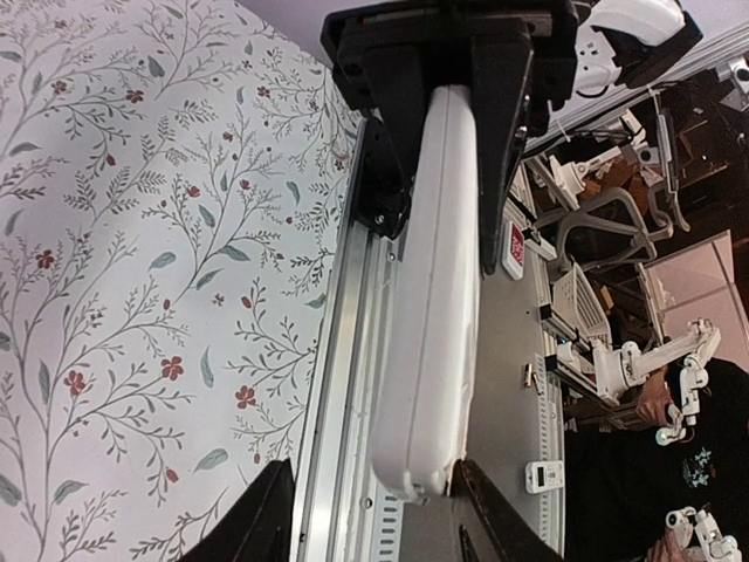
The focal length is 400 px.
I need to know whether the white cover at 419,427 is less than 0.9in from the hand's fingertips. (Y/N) N
